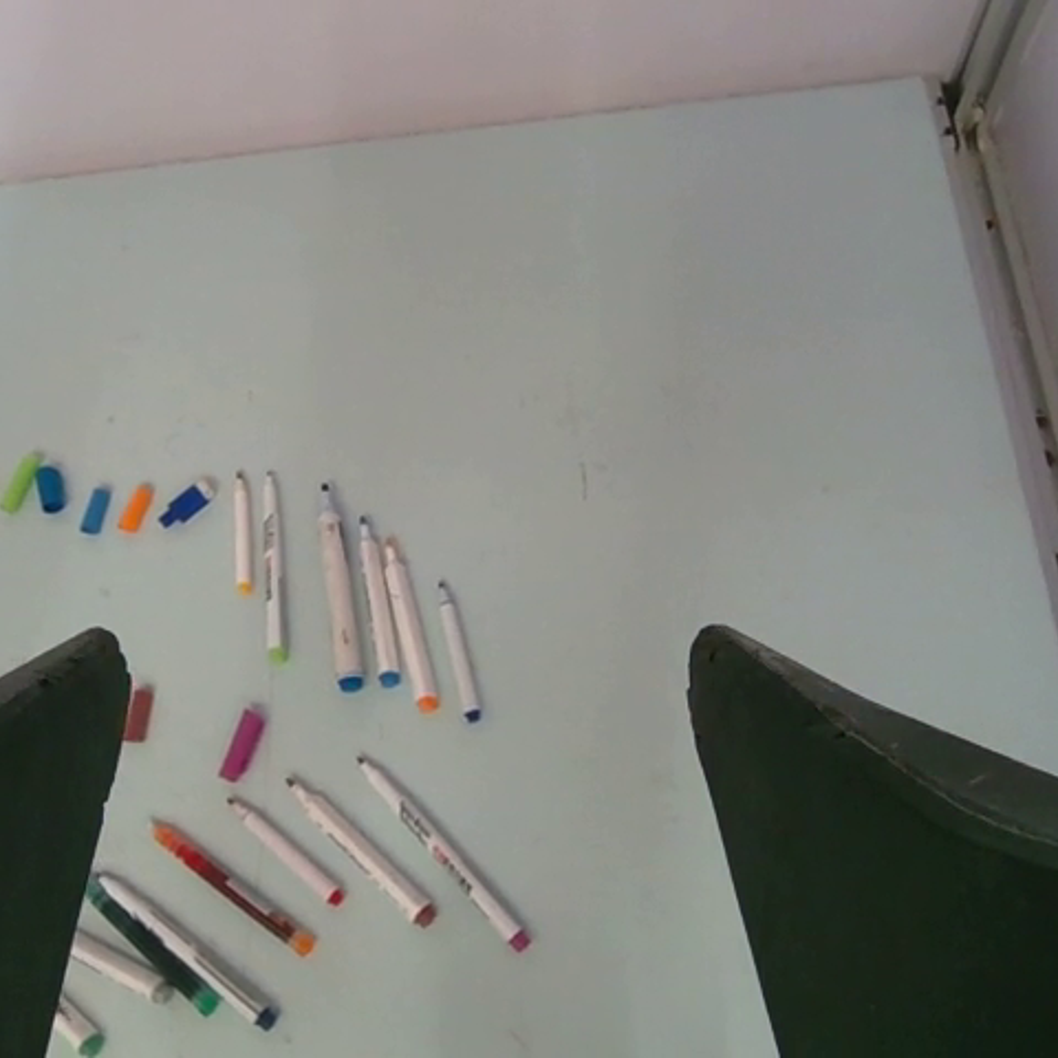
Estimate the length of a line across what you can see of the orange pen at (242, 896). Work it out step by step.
True size ≈ 11.2 cm
Edges: (155, 827), (309, 949)
Size in the image = sqrt((309 - 155)^2 + (949 - 827)^2) = 196 px
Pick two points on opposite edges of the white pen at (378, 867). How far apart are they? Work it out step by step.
True size ≈ 11.0 cm
Edges: (288, 778), (430, 919)
Size in the image = sqrt((430 - 288)^2 + (919 - 778)^2) = 200 px
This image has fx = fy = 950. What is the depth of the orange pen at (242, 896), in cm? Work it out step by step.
Distance from the camera = focal length * true size / size in the image = 950 * 11.2 / 196 = 54.3 cm
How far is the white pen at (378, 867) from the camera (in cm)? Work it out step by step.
Distance from the camera = focal length * true size / size in the image = 950 * 11.0 / 200 = 52.2 cm
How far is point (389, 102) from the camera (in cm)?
72.1
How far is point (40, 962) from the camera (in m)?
0.114
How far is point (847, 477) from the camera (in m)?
0.549
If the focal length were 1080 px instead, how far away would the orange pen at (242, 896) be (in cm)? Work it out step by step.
Distance from the camera = focal length * true size / size in the image = 1080 * 11.2 / 196 = 61.7 cm
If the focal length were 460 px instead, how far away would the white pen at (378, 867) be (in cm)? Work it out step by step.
Distance from the camera = focal length * true size / size in the image = 460 * 11.0 / 200 = 25.3 cm
